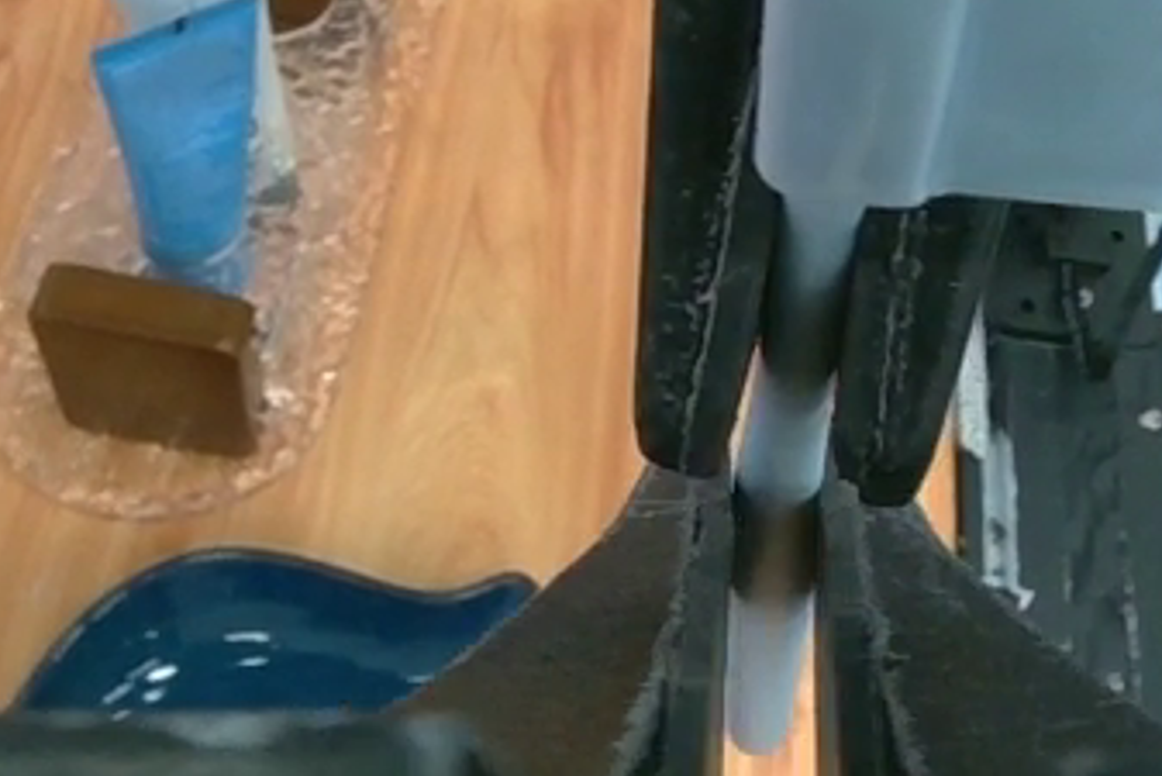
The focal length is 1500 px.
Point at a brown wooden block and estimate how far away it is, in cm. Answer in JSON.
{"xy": [149, 343], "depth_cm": 42.1}
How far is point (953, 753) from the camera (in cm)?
7.1
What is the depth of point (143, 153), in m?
0.40
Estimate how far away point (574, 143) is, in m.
0.58
